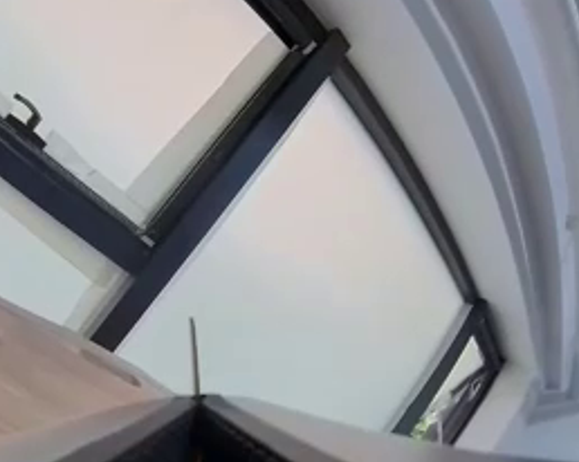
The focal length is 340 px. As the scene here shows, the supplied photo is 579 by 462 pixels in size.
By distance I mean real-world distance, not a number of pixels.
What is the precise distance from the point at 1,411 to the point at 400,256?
1.44 meters

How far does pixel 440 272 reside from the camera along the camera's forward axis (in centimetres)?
167.9

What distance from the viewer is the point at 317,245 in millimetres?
1163

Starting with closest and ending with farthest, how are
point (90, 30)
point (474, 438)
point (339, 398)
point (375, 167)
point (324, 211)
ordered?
1. point (90, 30)
2. point (324, 211)
3. point (375, 167)
4. point (339, 398)
5. point (474, 438)

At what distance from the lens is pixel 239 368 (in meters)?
1.06

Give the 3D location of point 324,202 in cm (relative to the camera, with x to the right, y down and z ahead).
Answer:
(11.7, -9.3, 115.1)

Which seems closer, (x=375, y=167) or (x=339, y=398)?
(x=375, y=167)

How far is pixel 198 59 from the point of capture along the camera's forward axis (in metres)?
0.81

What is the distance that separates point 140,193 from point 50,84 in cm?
34.6

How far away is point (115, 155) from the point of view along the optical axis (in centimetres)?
72.7

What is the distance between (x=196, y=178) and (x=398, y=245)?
0.94 meters

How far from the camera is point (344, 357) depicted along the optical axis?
53.62 inches

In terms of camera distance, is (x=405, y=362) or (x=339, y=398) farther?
(x=405, y=362)

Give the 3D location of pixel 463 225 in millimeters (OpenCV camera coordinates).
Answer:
(739, -24, 1443)

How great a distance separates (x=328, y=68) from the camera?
0.96m

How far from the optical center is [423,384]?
5.684 ft

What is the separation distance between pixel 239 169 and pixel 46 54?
1.784ft

